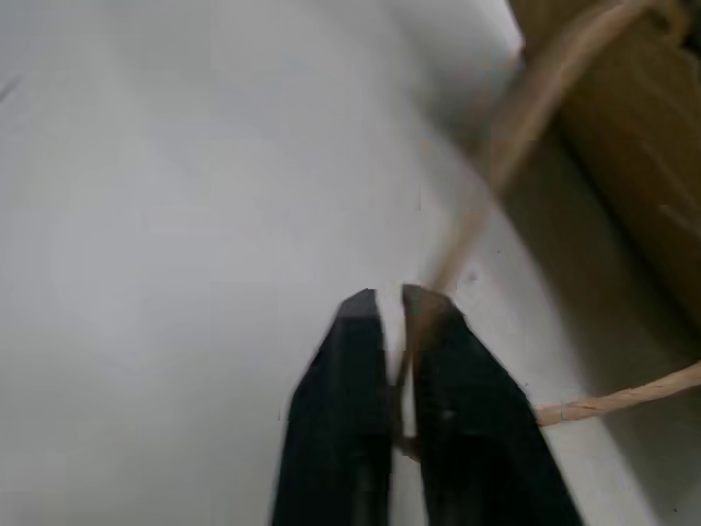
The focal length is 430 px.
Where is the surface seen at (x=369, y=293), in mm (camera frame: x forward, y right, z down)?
(87, 5, 6)

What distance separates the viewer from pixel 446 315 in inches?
3.12

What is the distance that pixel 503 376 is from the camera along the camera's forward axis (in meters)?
0.069

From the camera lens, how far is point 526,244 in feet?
0.572

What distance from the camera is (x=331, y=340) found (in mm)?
74

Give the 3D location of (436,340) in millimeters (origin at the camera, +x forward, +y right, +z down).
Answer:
(74, 16, 13)

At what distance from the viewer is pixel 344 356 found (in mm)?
70

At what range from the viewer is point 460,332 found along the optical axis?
0.076m

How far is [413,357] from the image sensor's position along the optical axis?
75 mm

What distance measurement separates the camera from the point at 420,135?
18.4 centimetres

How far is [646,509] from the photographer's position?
13.9cm
